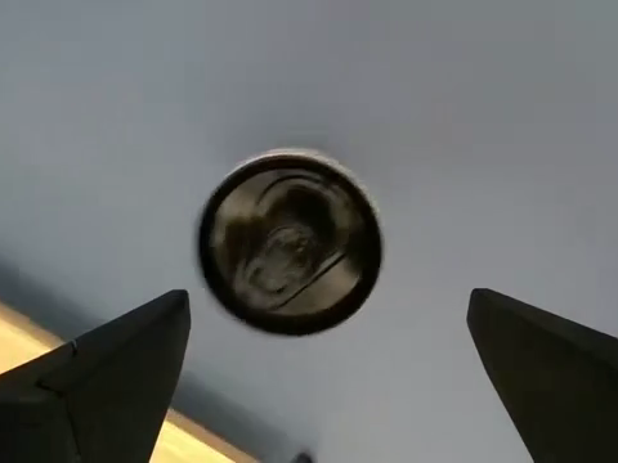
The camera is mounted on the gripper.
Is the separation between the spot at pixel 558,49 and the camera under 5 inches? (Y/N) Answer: N
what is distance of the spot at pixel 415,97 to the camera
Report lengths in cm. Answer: 24.7 centimetres
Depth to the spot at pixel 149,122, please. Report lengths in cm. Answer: 25.8 centimetres
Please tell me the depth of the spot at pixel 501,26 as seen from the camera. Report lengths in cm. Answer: 23.5 centimetres
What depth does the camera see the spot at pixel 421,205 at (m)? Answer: 0.261 metres
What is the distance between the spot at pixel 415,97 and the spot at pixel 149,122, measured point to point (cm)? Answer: 16.3 centimetres
